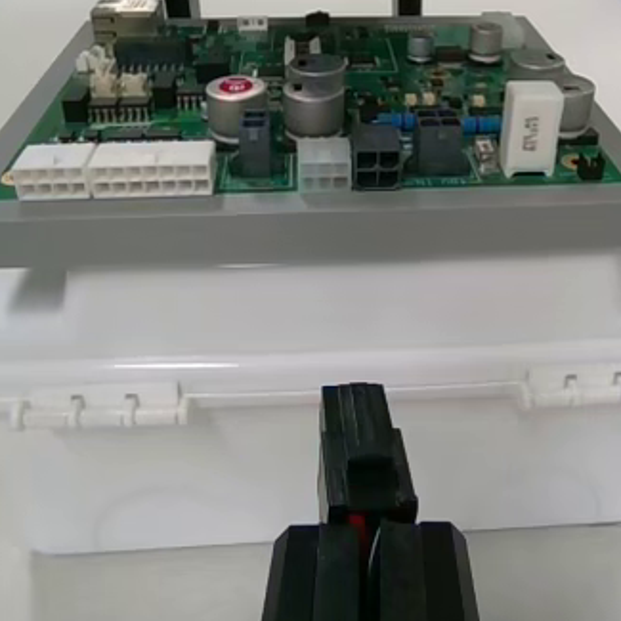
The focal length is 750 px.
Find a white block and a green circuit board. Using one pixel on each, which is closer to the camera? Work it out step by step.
White block: at (530, 127), depth ≈ 19.9 cm
Green circuit board: at (381, 77), depth ≈ 26.6 cm
Depths: 19.9 < 26.6
Closer: white block
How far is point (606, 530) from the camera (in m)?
0.284
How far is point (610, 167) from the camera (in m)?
0.213
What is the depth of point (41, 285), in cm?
21.6
